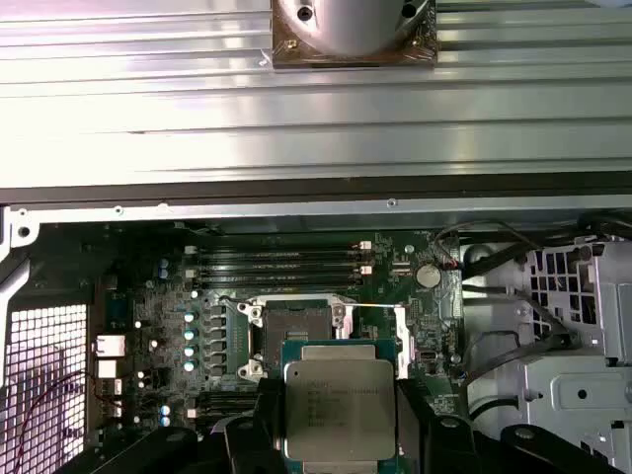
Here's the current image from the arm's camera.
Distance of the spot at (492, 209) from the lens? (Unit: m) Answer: Looks like 0.194 m.
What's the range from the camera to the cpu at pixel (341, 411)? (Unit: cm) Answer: Approximately 15.3 cm.
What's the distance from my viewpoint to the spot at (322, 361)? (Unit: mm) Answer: Close to 154 mm.
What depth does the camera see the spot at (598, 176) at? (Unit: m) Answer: Its depth is about 0.195 m.
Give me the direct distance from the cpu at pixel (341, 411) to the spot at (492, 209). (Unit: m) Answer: My estimate is 0.121 m.
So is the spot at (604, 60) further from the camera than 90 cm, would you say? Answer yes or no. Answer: no
